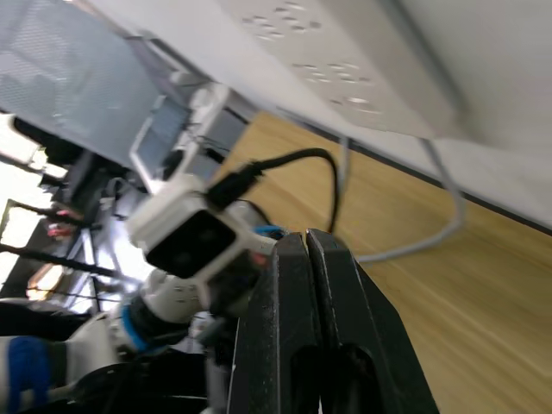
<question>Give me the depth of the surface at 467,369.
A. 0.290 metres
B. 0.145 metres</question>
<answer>A. 0.290 metres</answer>
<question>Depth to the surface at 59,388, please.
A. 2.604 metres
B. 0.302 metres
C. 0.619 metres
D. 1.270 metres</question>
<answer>B. 0.302 metres</answer>
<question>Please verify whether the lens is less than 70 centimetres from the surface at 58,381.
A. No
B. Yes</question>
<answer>B. Yes</answer>
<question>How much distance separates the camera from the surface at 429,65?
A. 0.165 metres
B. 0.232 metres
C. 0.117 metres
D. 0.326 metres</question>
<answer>A. 0.165 metres</answer>
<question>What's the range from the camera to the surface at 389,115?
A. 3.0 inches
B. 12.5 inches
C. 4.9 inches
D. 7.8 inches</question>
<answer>D. 7.8 inches</answer>
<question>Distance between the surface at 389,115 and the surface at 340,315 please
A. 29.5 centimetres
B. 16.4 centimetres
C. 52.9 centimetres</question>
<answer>B. 16.4 centimetres</answer>
